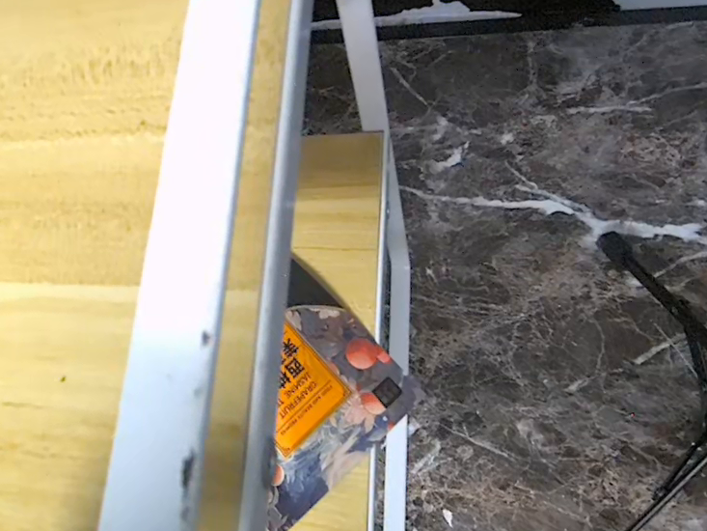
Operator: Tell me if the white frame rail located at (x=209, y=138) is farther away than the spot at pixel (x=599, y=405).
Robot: No
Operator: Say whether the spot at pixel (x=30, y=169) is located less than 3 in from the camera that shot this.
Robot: No
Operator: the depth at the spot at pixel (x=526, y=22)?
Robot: 53.1 cm
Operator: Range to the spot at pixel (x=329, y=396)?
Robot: 27.0 cm
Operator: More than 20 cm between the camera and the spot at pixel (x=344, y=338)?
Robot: Yes
